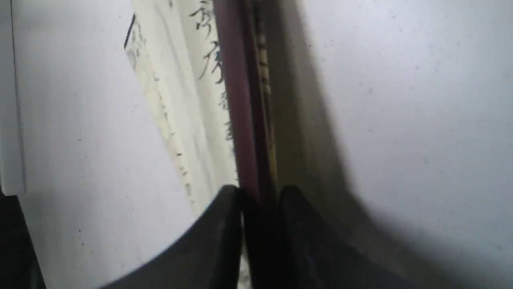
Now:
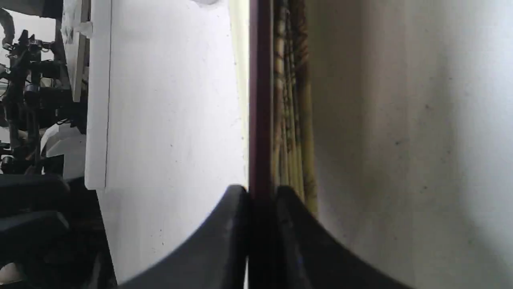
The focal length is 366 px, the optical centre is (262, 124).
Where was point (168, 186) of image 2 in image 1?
[80, 182]
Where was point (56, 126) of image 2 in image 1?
out of view
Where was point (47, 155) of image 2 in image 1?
out of view
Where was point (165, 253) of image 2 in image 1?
[86, 253]
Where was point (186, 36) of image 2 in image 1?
[78, 19]
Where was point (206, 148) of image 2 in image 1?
[109, 138]
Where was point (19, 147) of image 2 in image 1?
out of view
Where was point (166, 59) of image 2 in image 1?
[63, 47]
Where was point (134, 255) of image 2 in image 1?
[60, 259]
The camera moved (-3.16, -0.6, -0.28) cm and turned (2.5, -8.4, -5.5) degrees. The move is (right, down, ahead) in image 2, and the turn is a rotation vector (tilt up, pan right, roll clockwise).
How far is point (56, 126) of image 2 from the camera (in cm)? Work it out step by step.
In image 1: out of view, so can't triangulate
Depth by eye ≈ 195.8 cm
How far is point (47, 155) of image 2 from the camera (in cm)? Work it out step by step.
In image 1: out of view, so can't triangulate
Depth by eye ≈ 191.4 cm
